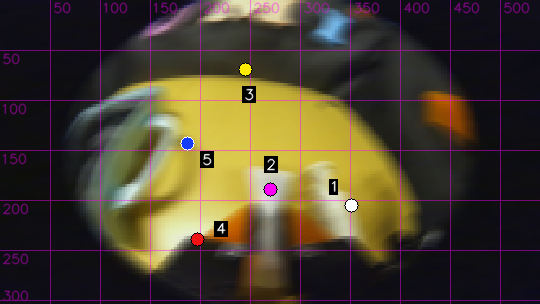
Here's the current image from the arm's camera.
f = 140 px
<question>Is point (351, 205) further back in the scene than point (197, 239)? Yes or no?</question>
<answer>yes</answer>
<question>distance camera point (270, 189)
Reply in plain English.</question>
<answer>About 0.145 m.</answer>
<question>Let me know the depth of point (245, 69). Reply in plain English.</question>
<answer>I'd say 0.475 m.</answer>
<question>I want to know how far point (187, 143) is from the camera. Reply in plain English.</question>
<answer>I'd say 0.180 m.</answer>
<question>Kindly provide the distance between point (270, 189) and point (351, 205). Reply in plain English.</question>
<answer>Around 0.139 m, point to point.</answer>
